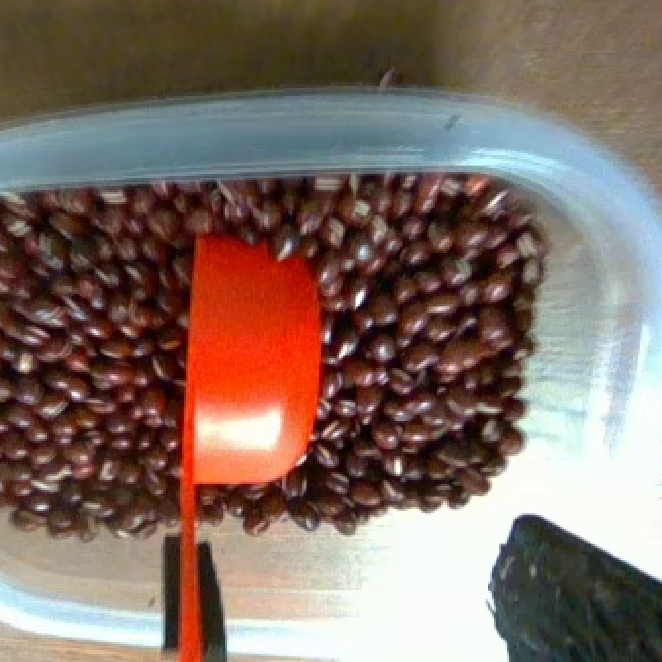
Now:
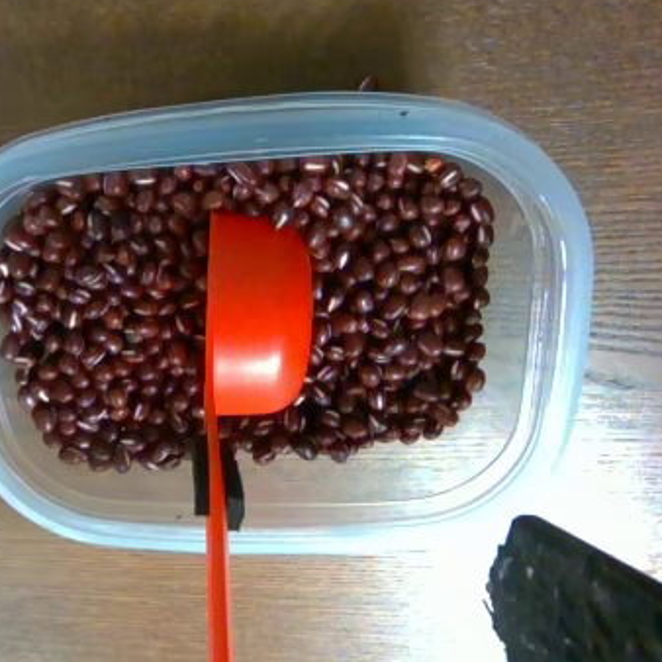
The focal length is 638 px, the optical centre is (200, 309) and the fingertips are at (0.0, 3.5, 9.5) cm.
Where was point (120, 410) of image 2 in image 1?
[84, 467]
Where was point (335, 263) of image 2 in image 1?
[349, 301]
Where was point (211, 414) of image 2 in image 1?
[189, 484]
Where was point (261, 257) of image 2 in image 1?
[257, 291]
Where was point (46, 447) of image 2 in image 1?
out of view
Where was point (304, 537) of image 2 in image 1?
[300, 633]
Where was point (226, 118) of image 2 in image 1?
[217, 123]
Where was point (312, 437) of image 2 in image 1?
[314, 504]
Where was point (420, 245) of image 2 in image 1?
[454, 282]
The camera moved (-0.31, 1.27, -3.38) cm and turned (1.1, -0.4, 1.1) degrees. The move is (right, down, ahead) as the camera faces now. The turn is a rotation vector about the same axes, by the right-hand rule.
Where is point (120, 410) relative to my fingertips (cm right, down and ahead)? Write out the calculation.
Same point in image 1: (84, 467)
Lens distortion: small
Corrected for the turn = (84, 467) rotated by (-1.1, 0.4, -1.1) degrees = (91, 482)
Parallax in y = 482 - 410 = 72 px
Pixels from centre = 482 - 309 = 173 px
Depth = (focal length * move down - pixels from centre * move ahead) / parallax = (638 * 1.27 - 173 * (-3.38)) / 72 = (810.26 - (-584.74)) / 72 = 1395 / 72 = 19.4 cm
Right of the camera = (x - centre x) * depth / focal length = (120 - 200) * 19.4 / 638 = -2.4 cm
Down from the camera = (y - centre y) * depth / focal length = (410 - 309) * 19.4 / 638 = 3.1 cm
From the fingertips = (right, down, depth) - fingertips = (-2.4, 3.1, 19.4) - (0.0, 3.5, 9.5) = (-2.4, -0.4, 9.9) cm
Is that point where the fingertips would close? no
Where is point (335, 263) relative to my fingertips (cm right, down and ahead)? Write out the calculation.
Same point in image 1: (349, 301)
Lens distortion: small
Corrected for the turn = (349, 301) rotated by (-1.1, 0.4, -1.1) degrees = (354, 310)
Parallax in y = 310 - 263 = 47 px
Pixels from centre = 310 - 309 = 1 px
Depth = (focal length * move down - pixels from centre * move ahead) / parallax = (638 * 1.27 - 1 * (-3.38)) / 47 = (810.26 - (-3.38)) / 47 = 813.64 / 47 = 17.3 cm
Right of the camera = (x - centre x) * depth / focal length = (335 - 200) * 17.3 / 638 = 3.7 cm
Down from the camera = (y - centre y) * depth / focal length = (263 - 309) * 17.3 / 638 = -1.2 cm
From the fingertips = (right, down, depth) - fingertips = (3.7, -1.2, 17.3) - (0.0, 3.5, 9.5) = (3.7, -4.7, 7.8) cm
Is that point where the fingertips would close? no
